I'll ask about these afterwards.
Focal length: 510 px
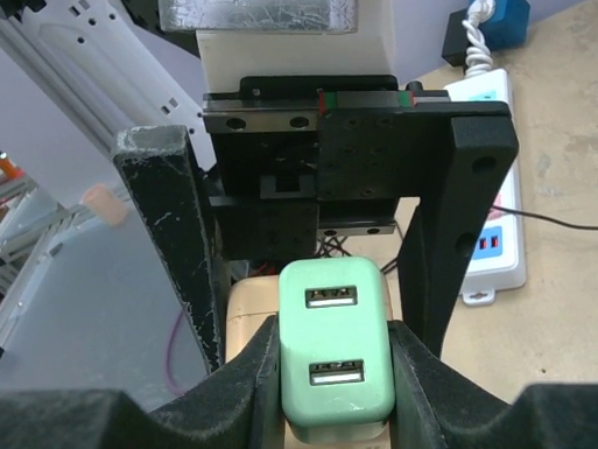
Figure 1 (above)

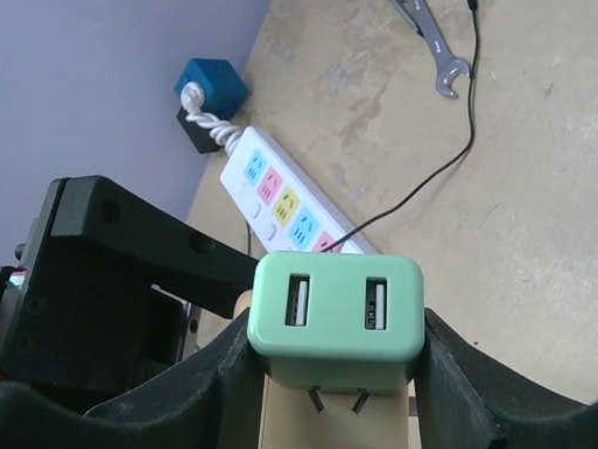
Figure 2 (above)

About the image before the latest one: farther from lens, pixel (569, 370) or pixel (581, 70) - pixel (581, 70)
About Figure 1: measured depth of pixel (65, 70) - 76.4cm
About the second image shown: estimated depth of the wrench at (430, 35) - 44.5cm
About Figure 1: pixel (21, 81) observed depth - 89.1cm
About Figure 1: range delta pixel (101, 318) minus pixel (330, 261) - 57.9cm
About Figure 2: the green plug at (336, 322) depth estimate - 11.3cm
